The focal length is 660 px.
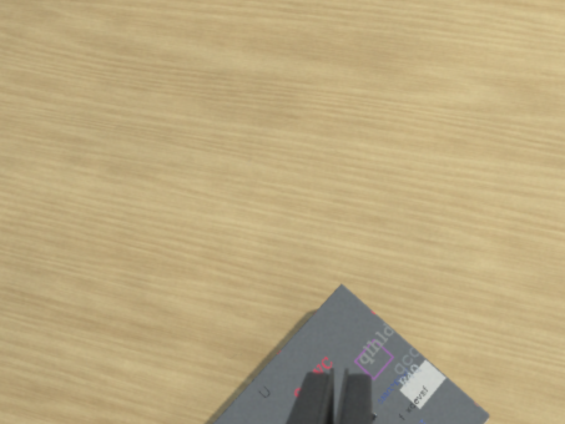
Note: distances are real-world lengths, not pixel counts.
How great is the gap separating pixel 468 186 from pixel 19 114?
0.304 metres

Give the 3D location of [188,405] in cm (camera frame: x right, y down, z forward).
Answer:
(-4.8, 10.2, 36.4)

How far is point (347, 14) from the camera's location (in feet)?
1.422

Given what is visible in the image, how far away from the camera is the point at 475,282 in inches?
13.57

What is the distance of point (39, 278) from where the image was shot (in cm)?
41.9

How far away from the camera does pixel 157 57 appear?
1.511 ft

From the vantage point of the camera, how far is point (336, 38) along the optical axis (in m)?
0.429

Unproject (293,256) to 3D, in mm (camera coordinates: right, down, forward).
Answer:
(7, 25, 379)

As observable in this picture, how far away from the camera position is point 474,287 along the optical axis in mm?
344

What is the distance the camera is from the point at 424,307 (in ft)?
1.140

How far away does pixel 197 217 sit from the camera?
15.96 inches

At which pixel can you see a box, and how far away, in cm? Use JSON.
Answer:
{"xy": [402, 403], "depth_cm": 30.7}
